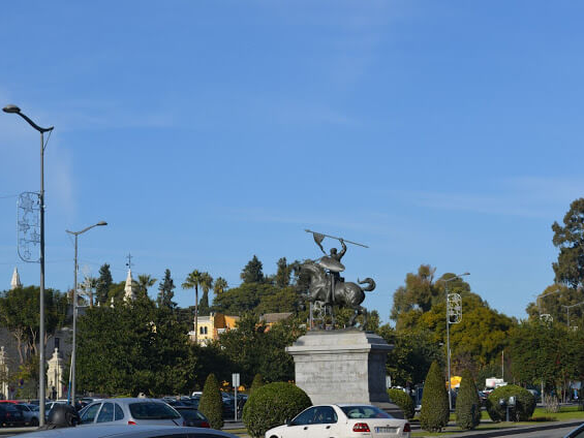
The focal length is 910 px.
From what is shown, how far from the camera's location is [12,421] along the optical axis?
5424 cm

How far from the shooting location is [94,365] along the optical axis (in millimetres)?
59971

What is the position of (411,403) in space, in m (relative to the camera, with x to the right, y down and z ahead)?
(4.99, 7.67, 37.75)

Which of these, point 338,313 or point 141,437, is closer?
point 141,437

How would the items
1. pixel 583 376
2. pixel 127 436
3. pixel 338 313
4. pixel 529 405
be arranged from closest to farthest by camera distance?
pixel 127 436 < pixel 529 405 < pixel 583 376 < pixel 338 313

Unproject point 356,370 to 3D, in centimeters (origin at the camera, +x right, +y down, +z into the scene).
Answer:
(240, 566, 3397)

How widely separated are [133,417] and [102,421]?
0.84m

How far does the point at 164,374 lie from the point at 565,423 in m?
29.0

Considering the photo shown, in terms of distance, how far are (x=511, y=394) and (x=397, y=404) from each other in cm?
695

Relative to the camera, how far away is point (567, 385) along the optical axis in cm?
5816

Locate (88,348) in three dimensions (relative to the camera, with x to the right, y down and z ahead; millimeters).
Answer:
(-13802, 8798, 61858)

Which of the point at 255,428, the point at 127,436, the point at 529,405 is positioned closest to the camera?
the point at 127,436

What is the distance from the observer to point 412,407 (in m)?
37.8

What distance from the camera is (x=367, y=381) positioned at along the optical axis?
33.7 meters

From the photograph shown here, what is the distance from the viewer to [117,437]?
262 inches

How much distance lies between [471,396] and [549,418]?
9.39 meters

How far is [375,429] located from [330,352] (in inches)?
447

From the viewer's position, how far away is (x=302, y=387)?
34.9 m

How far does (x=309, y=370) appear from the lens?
34837 mm

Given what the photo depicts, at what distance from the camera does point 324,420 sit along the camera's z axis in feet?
77.5

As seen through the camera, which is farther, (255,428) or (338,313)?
(338,313)

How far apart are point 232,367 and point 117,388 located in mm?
17024

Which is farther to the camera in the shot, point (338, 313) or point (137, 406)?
point (338, 313)
